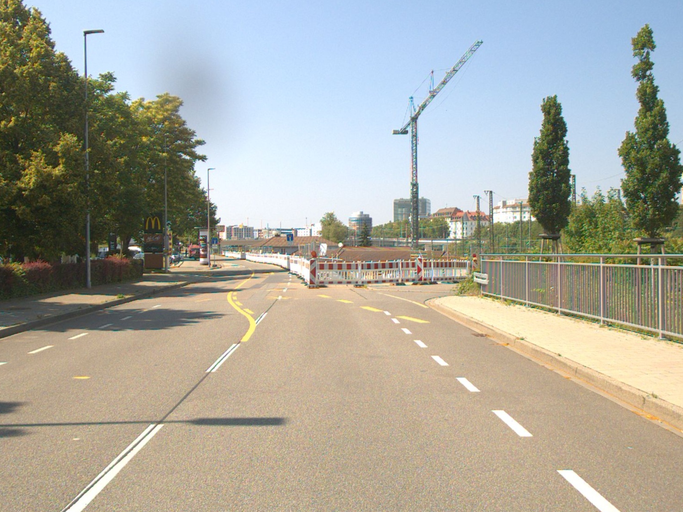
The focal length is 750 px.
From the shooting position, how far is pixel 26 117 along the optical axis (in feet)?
114

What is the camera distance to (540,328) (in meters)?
13.8

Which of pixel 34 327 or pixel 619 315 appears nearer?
pixel 619 315

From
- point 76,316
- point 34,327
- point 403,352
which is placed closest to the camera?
point 403,352

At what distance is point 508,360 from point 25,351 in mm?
7802

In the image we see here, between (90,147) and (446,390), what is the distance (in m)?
26.5

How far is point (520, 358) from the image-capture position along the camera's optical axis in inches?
433

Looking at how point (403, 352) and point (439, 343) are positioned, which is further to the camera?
point (439, 343)

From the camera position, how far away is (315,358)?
1094 centimetres

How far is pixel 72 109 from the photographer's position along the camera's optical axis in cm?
2988

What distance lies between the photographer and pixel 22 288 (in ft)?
78.1

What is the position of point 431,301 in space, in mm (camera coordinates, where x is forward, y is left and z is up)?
(22349, -2682, -1297)

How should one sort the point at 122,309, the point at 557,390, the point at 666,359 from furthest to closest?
1. the point at 122,309
2. the point at 666,359
3. the point at 557,390

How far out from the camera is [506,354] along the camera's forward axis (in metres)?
11.5

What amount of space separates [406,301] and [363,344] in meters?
10.0

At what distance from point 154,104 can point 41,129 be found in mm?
30078

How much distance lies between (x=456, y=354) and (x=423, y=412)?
14.1 feet

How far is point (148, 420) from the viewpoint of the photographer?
277 inches

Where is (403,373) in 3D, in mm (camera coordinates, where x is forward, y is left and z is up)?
(9577, -789, -1436)

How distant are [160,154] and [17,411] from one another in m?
50.4

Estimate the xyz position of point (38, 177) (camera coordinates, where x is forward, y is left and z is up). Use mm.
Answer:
(26466, 10832, 2677)

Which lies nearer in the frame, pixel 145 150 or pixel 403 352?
pixel 403 352

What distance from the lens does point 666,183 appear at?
16599mm
